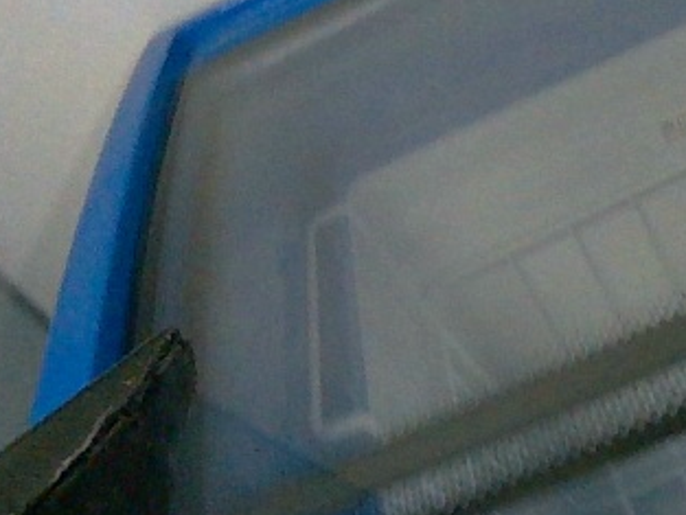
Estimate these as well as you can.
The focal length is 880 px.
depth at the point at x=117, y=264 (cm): 33.1
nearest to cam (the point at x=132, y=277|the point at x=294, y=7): point at x=132, y=277
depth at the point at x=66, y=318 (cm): 31.5
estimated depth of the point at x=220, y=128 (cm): 41.7
